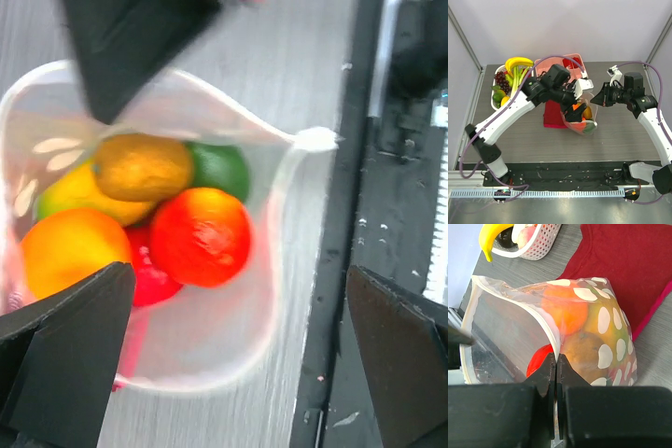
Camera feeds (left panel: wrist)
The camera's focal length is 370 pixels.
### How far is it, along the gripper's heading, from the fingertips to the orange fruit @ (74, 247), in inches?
2.3

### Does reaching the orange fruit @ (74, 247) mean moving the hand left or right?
left

